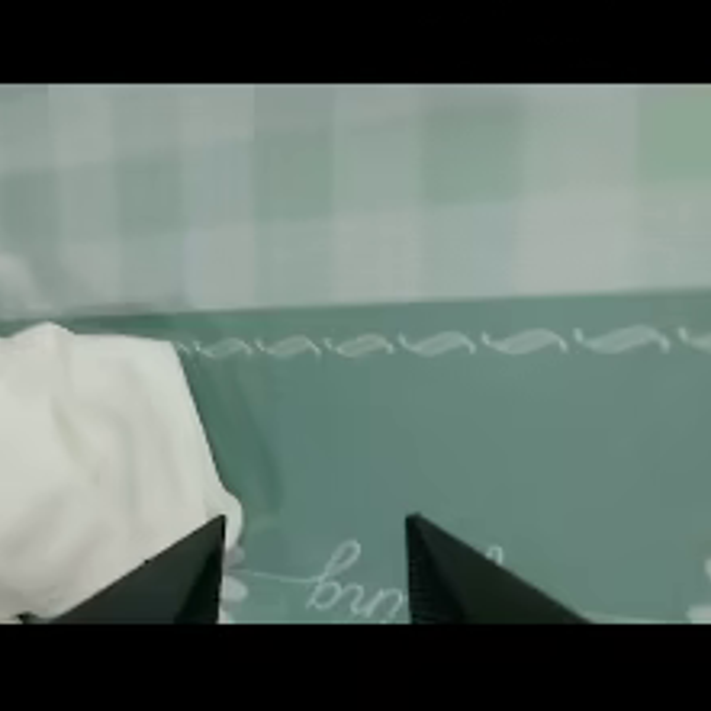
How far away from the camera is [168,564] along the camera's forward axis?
152 mm

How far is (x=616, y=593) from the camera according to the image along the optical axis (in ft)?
0.996

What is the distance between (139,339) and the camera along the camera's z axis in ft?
1.201

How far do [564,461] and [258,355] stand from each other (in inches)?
5.85

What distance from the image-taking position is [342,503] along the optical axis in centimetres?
34.9

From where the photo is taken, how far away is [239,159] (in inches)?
13.72

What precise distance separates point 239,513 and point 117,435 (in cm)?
7.3

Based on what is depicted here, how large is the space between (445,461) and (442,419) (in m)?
0.019

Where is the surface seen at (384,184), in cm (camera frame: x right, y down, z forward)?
(1.2, -7.3, 32.2)

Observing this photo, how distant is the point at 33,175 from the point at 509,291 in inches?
10.51

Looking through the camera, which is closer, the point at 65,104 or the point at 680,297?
the point at 680,297

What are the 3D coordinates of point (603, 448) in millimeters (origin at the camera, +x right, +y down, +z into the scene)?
(98, 37, 299)

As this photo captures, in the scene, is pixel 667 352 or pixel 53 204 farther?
pixel 53 204

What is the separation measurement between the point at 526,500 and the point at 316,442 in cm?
10.0

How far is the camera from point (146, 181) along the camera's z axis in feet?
1.216

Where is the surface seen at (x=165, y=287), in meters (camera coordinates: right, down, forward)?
(-0.097, -0.035, 0.373)

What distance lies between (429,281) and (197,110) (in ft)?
0.463

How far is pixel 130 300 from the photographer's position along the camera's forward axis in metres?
0.384

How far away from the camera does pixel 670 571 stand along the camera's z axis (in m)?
0.295

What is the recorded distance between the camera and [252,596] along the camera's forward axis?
1.242ft
